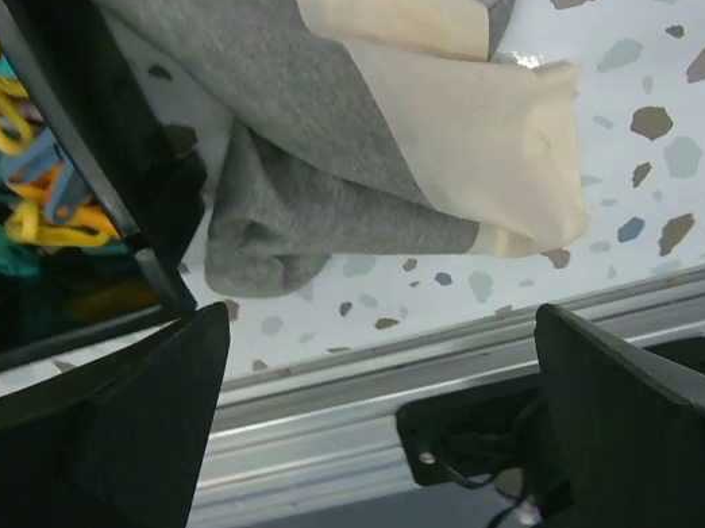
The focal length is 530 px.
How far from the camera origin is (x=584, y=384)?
0.111 meters

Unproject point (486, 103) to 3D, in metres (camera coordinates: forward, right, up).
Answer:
(0.218, 0.056, 0.067)

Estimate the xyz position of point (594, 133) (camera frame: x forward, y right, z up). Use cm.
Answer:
(24.7, 11.7, 6.3)

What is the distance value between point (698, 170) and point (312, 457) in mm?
283

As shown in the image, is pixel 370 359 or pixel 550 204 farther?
pixel 370 359

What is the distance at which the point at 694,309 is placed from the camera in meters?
0.301

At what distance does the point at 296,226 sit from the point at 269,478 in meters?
0.220

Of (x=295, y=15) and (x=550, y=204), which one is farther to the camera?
(x=550, y=204)

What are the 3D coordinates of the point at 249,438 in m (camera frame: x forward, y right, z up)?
(0.343, -0.065, -0.110)

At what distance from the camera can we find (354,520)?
0.385 m

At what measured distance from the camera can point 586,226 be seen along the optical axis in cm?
27.2

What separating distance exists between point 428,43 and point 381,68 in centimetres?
2.9

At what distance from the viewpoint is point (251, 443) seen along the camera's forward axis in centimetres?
34.5

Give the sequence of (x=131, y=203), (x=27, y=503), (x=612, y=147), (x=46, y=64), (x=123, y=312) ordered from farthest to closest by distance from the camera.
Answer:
(x=612, y=147)
(x=123, y=312)
(x=131, y=203)
(x=46, y=64)
(x=27, y=503)

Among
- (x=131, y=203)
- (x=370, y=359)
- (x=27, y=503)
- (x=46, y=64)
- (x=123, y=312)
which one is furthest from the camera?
(x=370, y=359)

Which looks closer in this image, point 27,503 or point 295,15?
point 27,503

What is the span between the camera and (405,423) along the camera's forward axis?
32.7cm

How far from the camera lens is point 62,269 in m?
0.262

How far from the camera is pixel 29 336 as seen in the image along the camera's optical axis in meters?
0.213

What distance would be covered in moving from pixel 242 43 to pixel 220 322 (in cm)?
9.9

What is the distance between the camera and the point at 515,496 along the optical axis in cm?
37.3

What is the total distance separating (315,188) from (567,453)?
14.0cm

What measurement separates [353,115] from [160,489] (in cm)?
13.7
